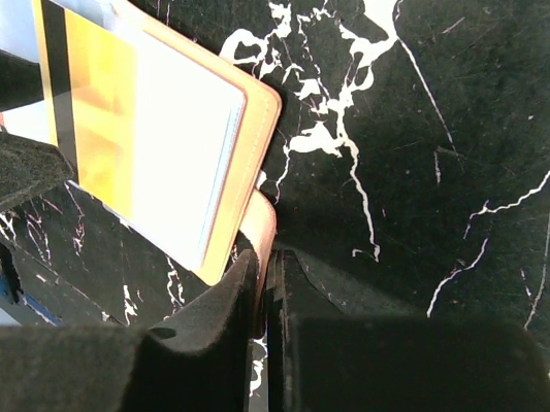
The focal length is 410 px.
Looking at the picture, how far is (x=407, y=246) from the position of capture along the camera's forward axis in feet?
0.437

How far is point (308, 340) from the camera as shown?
0.128 ft

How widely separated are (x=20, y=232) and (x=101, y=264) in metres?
0.096

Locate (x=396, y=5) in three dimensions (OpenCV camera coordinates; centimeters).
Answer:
(3.1, -5.2, 10.3)

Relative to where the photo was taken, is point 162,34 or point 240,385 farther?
point 162,34

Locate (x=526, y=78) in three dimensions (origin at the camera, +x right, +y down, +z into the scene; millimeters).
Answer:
(61, -31, 95)

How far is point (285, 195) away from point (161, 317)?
139 mm

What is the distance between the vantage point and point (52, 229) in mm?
272

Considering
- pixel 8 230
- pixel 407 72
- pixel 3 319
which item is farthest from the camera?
pixel 3 319

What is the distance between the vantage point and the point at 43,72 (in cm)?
17.6

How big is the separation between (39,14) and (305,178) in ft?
0.410

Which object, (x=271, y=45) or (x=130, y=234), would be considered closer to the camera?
(x=271, y=45)

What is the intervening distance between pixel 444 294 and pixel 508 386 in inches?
4.40

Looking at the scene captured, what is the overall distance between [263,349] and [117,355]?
183mm

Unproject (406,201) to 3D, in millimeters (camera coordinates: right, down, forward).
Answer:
(41, -1, 126)

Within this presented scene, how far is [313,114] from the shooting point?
13.0 centimetres

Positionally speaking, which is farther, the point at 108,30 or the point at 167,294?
the point at 167,294

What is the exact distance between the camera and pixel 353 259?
0.148 metres

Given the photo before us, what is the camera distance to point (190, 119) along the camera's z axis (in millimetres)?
146

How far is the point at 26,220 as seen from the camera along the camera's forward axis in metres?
0.288

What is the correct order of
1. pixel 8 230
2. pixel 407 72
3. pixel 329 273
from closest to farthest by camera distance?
pixel 407 72 → pixel 329 273 → pixel 8 230

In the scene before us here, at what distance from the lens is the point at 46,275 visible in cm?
32.0

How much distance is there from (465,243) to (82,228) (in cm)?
21.6
